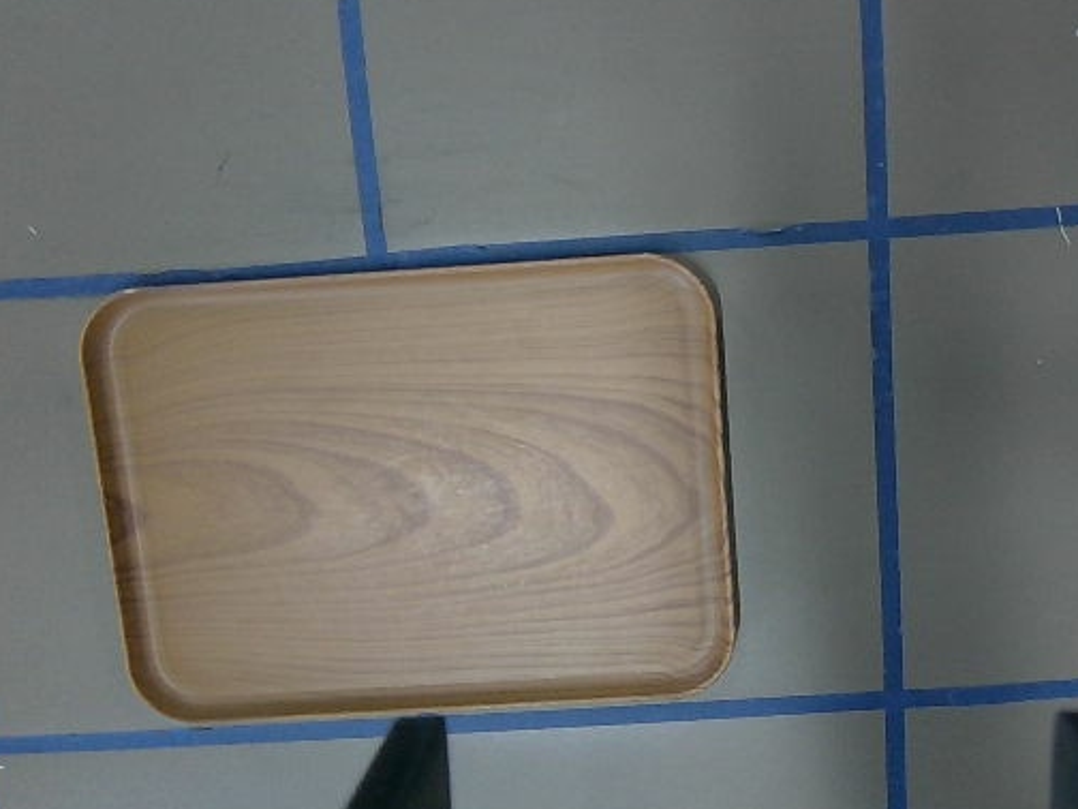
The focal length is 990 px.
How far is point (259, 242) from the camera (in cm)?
48.3
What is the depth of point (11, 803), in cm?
52.8
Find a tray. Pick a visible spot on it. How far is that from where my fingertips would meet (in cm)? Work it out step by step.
Where the fingertips would meet: pixel (743, 737), depth ≈ 16.0 cm
Tray: pixel (401, 491), depth ≈ 49.9 cm
Ahead = object depth − fingertip depth = 49.9 − 16.0 = 33.9 cm
Right of the fingertips ≈ -14.8 cm
Down from the fingertips ≈ -0.1 cm
Total distance = √(ahead² + right² + down²) = √(33.9² + (-14.8)² + (-0.1)²) = 37.0 cm
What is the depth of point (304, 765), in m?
0.523
